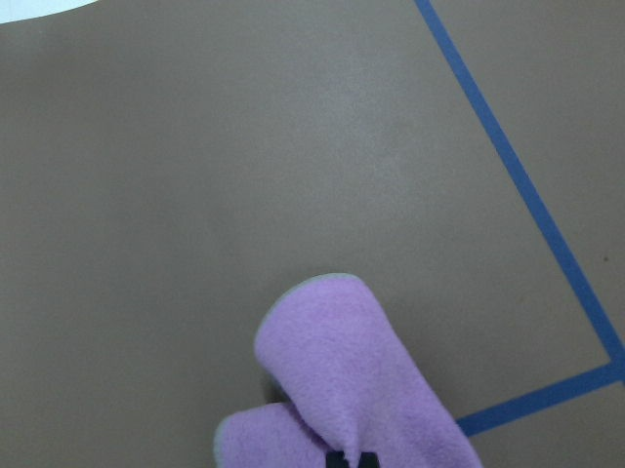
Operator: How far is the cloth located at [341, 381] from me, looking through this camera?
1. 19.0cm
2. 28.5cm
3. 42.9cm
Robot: 1. 19.0cm
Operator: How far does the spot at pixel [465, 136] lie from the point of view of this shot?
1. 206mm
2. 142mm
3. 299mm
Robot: 3. 299mm
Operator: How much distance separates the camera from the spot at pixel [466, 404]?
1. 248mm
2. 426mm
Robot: 1. 248mm
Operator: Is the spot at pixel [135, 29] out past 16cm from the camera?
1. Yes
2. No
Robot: 1. Yes
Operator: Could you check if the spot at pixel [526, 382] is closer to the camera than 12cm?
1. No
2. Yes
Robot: 1. No
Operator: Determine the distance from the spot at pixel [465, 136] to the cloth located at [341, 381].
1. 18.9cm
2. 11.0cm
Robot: 1. 18.9cm
